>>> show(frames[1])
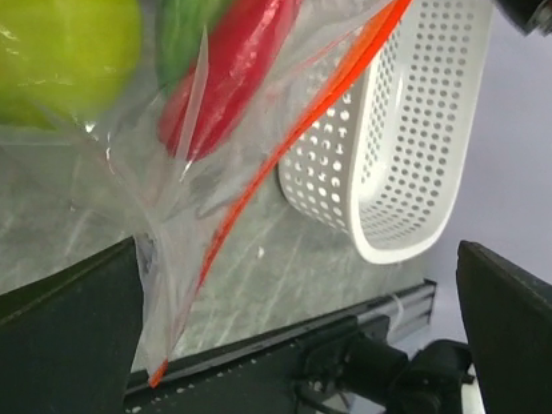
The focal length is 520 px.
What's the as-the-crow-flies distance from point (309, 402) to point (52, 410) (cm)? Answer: 46cm
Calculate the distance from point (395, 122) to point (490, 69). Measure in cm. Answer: 31cm
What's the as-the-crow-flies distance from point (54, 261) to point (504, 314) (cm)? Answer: 24cm
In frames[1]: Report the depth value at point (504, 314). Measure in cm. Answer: 11cm
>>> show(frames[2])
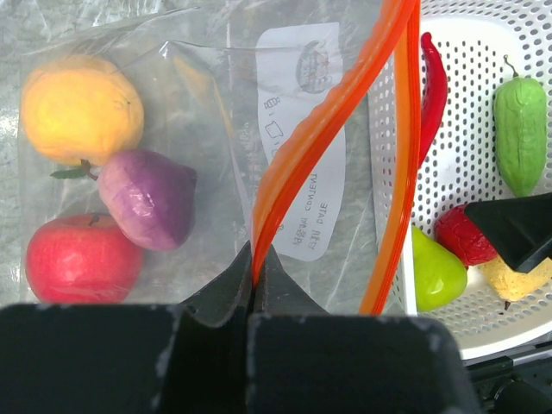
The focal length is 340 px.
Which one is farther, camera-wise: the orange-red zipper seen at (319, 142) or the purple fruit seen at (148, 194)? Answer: The purple fruit
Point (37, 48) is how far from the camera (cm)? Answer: 26cm
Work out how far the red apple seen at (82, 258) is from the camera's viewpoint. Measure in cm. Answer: 23cm
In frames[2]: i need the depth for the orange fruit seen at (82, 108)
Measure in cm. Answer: 22cm
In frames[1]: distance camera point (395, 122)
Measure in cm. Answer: 55cm
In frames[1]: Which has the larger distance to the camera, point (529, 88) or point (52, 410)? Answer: Point (529, 88)
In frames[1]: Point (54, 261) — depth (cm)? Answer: 28cm
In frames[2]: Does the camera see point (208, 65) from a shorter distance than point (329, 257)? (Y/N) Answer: Y
